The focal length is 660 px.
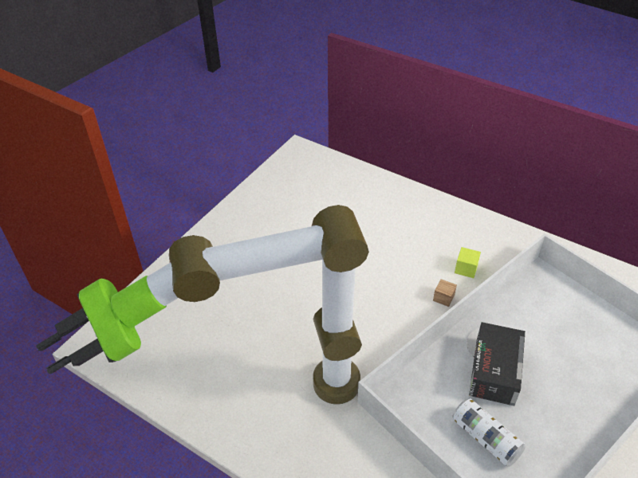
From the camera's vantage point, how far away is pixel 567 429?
1268 mm

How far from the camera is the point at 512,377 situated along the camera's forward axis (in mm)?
1275

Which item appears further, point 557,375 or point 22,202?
point 22,202

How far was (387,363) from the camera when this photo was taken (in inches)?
51.20

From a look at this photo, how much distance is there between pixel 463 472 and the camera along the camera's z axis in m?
1.212

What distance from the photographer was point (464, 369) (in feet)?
4.483

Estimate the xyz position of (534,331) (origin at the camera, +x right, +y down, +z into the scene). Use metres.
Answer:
(0.468, 0.201, 1.430)

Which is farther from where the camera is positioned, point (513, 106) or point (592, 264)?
point (513, 106)

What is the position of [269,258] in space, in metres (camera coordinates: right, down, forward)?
(-0.077, 0.030, 1.023)

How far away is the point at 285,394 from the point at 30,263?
1.623 metres

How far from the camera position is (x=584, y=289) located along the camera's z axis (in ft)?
4.958

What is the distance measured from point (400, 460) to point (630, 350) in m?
0.560

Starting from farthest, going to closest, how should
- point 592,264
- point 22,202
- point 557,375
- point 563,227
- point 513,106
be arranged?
point 22,202 > point 563,227 > point 513,106 > point 592,264 > point 557,375

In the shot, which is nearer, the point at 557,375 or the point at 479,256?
the point at 557,375

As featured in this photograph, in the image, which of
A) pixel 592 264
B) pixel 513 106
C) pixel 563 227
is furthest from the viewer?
pixel 563 227

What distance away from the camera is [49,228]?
7.301ft

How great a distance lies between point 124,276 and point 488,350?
1.263 meters

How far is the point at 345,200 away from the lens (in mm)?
1739

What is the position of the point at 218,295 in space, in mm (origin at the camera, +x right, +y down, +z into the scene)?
(-232, 131, 1517)

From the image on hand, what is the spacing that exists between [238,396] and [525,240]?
2.611 ft

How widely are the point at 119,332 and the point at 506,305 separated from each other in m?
0.860

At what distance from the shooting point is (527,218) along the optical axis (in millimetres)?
1915

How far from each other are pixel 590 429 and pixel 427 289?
44.9 centimetres
